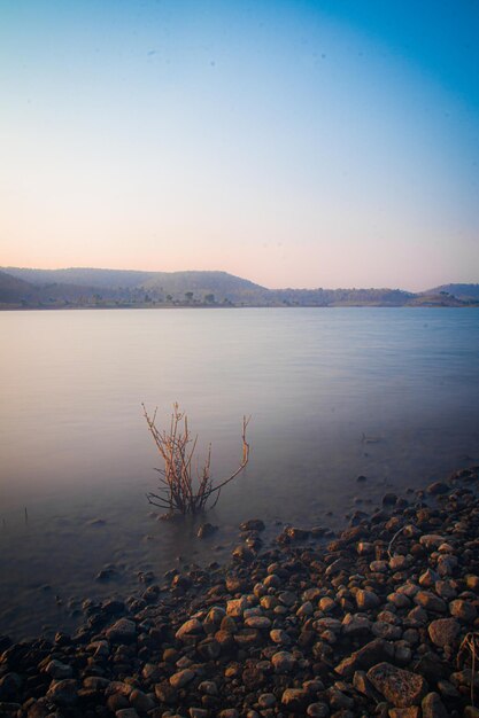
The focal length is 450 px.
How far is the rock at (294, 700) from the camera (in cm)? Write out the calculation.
Edge pixels: (281, 700), (308, 700)
Physical size ≈ 19.3 cm
Apparent size = 308 - 281 = 27 px
Depth = focal length * physical size / apparent size = 450 * 19.3 / 27 = 321.7 cm
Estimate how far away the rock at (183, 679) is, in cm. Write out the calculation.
Edge pixels: (170, 685), (193, 670)
Physical size ≈ 20.9 cm
Apparent size = sqrt((193 - 170)^2 + (685 - 670)^2) = 27 px
Depth = focal length * physical size / apparent size = 450 * 20.9 / 27 = 348.3 cm
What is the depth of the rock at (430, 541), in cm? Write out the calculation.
Edge pixels: (419, 538), (443, 542)
Physical size ≈ 28.9 cm
Apparent size = sqrt((443 - 419)^2 + (542 - 538)^2) = 24 px
Depth = focal length * physical size / apparent size = 450 * 28.9 / 24 = 541.9 cm
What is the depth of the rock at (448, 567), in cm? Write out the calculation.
Edge pixels: (447, 554), (447, 576)
Physical size ≈ 23.0 cm
Apparent size = 576 - 554 = 22 px
Depth = focal length * physical size / apparent size = 450 * 23.0 / 22 = 470.5 cm
